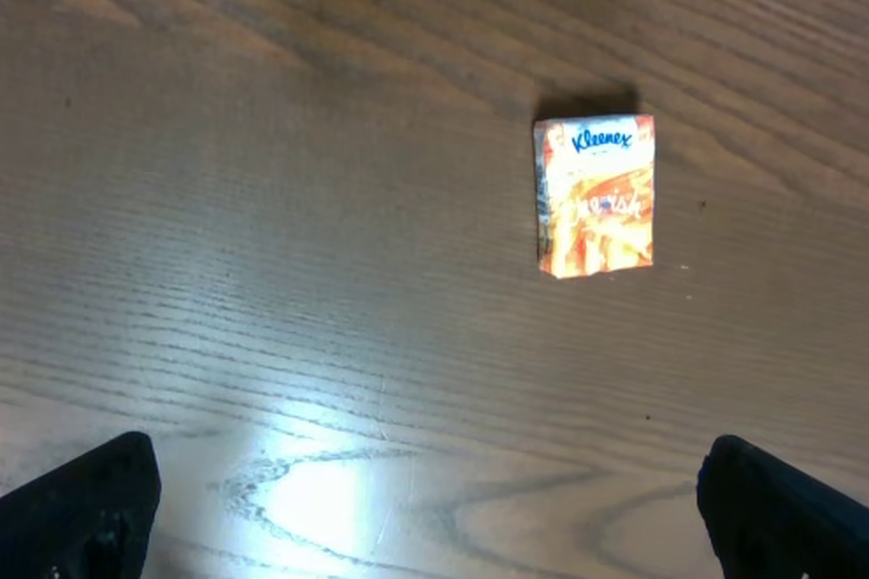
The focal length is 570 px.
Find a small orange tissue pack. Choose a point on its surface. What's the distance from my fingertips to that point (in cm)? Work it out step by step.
Where the fingertips would meet: pixel (419, 466), depth ≈ 9.5 cm
Small orange tissue pack: pixel (594, 151), depth ≈ 26.1 cm
Ahead = object depth - fingertip depth = 26.1 - 9.5 = 16.6 cm
Right of the fingertips ≈ 7.8 cm
Down from the fingertips ≈ -8.5 cm
Straight-line distance = √(ahead² + right² + down²) = √(16.6² + 7.8² + (-8.5)²) = 20.2 cm
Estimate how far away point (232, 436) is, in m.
0.287
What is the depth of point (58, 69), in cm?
23.6
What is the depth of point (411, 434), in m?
0.307
